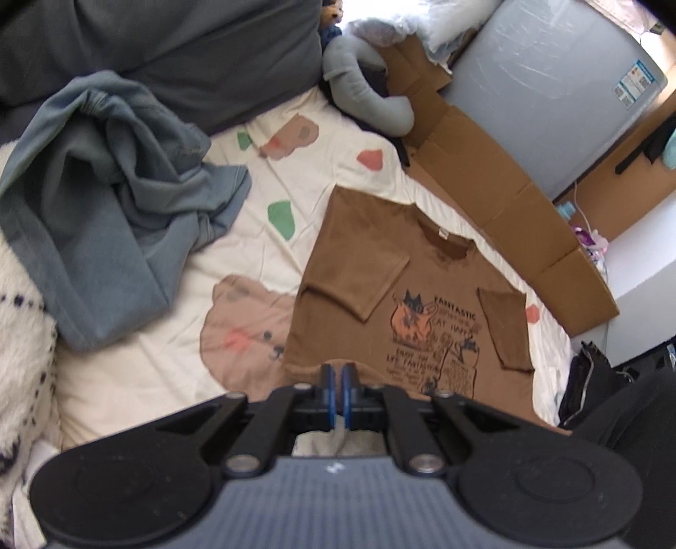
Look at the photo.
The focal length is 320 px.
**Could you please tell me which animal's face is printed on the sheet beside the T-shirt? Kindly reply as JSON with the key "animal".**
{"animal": "bear"}

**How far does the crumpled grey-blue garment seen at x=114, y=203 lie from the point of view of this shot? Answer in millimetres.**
301 mm

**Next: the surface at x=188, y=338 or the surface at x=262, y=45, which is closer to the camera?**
the surface at x=188, y=338

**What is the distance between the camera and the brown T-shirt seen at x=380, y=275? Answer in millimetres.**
534 mm

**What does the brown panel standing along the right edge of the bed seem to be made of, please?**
It seems to be made of cardboard.

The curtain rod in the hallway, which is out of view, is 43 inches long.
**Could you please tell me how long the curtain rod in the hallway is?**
The curtain rod in the hallway is 43 inches long.

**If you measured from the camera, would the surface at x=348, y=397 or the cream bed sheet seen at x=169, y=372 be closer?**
the surface at x=348, y=397

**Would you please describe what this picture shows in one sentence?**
A black gripper reaches over a bed where a printed brown T-shirt lies partly folded near a crumpled grey-blue garment, with a dark grey pillow and cardboard close by.

